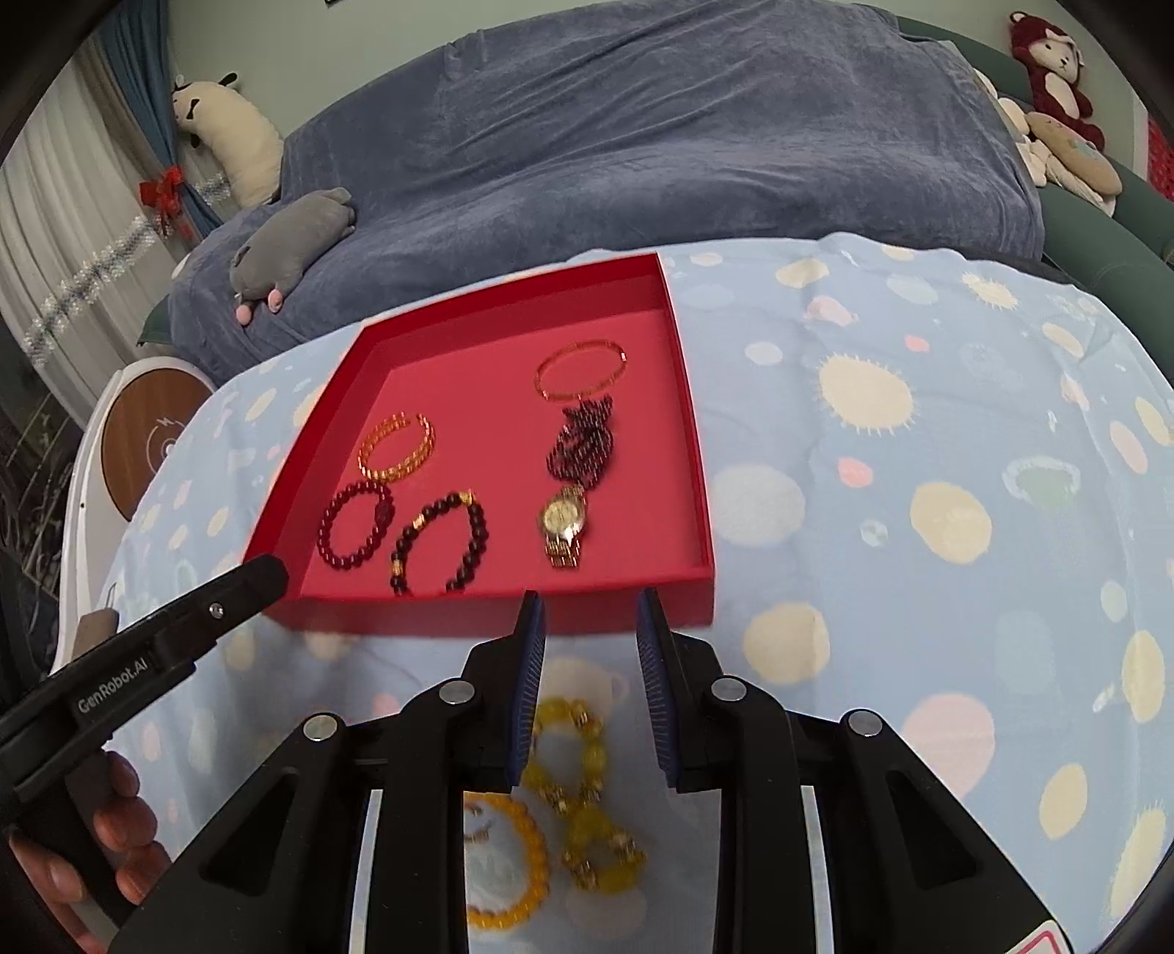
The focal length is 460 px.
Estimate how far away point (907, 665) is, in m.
0.139
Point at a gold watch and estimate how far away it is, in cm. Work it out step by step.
Location: (564, 514)
Edge pixels: (538, 522), (583, 528)
Size in pixels = √((583 − 538)² + (528 − 522)²) = 45 px
Physical size ≈ 2.1 cm
Distance = focal length × physical size ÷ size in pixels = 460 × 2.1 ÷ 45 = 21.5 cm
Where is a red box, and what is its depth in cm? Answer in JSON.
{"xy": [458, 362], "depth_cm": 33.7}
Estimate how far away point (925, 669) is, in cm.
13.5
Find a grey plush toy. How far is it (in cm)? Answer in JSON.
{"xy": [271, 263], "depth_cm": 83.9}
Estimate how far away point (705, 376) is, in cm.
26.4
